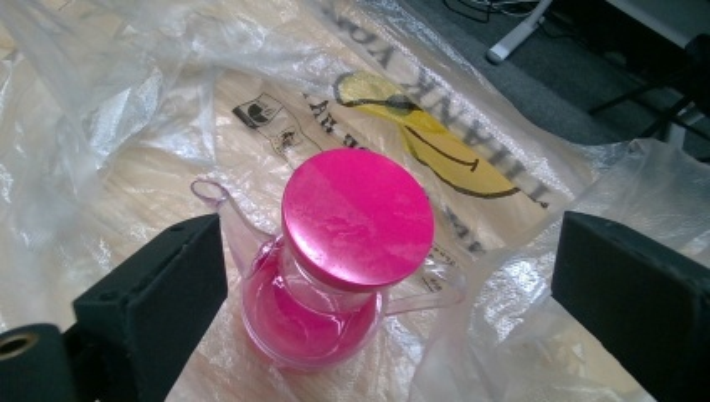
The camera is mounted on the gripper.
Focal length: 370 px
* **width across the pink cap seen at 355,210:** 41 millimetres
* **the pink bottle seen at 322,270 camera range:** 89 millimetres
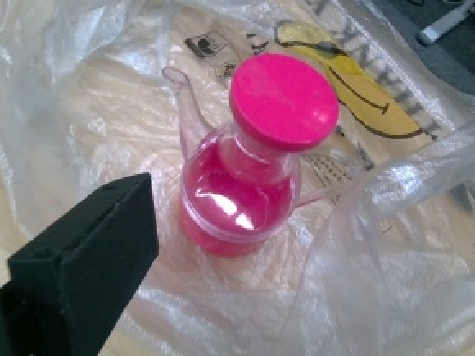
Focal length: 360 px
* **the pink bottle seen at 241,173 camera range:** 153 millimetres
